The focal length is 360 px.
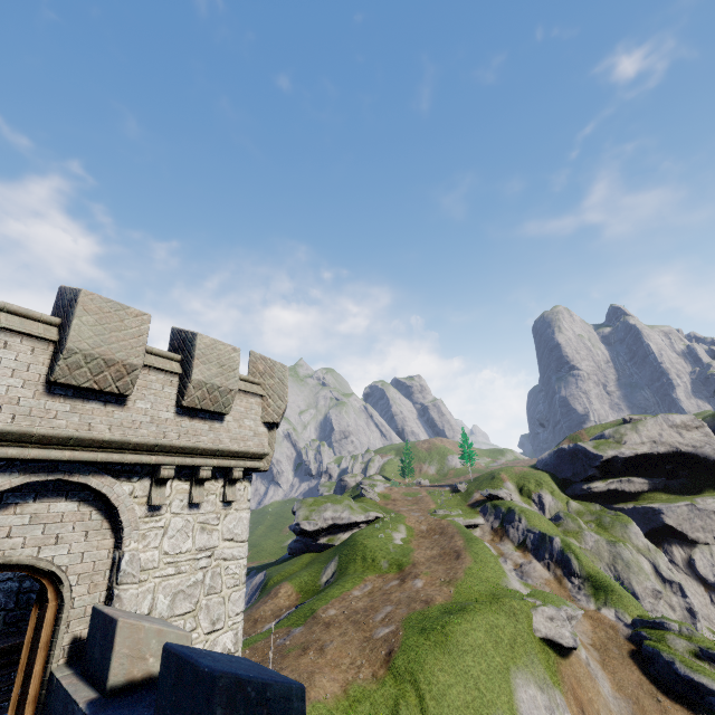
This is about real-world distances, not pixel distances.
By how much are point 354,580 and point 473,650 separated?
584 inches

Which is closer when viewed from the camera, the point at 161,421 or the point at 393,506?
the point at 161,421

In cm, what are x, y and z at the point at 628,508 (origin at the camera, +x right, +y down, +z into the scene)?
(4253, 2377, 5612)

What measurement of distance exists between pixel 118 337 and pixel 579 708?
117ft

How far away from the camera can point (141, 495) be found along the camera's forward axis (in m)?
7.82

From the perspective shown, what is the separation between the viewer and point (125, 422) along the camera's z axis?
24.3 ft

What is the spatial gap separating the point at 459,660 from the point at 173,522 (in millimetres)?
25523

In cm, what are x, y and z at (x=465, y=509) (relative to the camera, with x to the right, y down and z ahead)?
(1753, 2479, 5812)

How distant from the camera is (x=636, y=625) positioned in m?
30.5

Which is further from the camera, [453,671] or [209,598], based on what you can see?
[453,671]

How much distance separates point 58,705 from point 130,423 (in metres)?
4.46

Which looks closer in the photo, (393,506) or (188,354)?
(188,354)

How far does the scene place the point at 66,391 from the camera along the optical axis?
6.65 metres

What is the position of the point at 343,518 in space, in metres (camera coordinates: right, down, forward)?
(-2.03, 23.52, 52.09)

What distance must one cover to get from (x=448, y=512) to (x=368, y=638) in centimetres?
2804

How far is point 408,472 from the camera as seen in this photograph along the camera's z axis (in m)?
79.0

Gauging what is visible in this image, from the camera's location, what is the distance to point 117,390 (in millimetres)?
7145

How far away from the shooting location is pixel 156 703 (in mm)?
4277

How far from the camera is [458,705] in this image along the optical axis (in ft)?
72.7

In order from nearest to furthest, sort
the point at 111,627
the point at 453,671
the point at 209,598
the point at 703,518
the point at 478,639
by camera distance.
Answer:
the point at 111,627, the point at 209,598, the point at 453,671, the point at 478,639, the point at 703,518

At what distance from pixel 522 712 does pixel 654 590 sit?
31.1 metres

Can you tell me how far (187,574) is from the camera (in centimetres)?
830

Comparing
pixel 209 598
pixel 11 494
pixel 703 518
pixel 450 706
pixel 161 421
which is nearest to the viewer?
pixel 11 494
